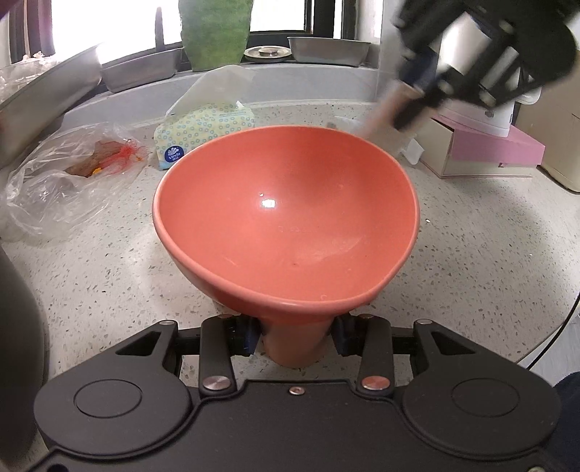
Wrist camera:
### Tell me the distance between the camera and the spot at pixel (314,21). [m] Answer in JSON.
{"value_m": 0.438}

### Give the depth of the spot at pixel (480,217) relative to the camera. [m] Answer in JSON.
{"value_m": 0.255}

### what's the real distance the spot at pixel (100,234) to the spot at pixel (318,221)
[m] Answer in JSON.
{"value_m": 0.220}

